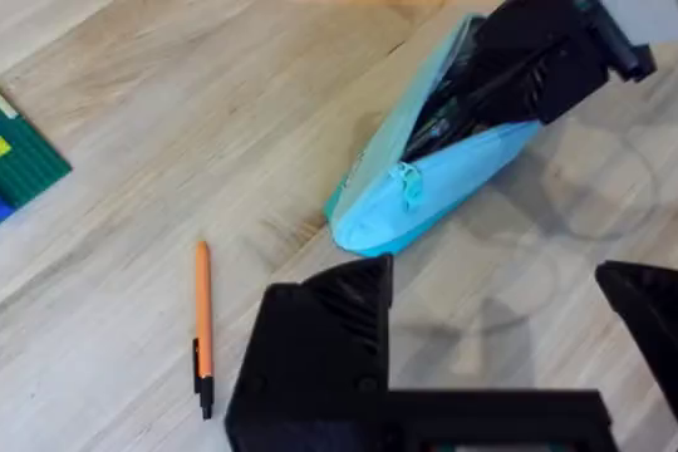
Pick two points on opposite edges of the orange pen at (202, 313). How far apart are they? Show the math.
True size ≈ 14.6 cm
Edge pixels: (201, 241), (204, 418)
Size in the image = √((204 - 201)² + (418 - 241)²) = 177 px
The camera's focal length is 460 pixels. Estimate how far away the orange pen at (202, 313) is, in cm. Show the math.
Distance from the camera = focal length × true size / size in the image = 460 × 14.6 / 177 = 37.9 cm
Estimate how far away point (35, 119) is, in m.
0.42
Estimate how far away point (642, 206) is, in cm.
46.4
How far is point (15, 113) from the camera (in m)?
0.42
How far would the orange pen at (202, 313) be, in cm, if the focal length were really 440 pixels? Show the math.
Distance from the camera = focal length × true size / size in the image = 440 × 14.6 / 177 = 36.3 cm
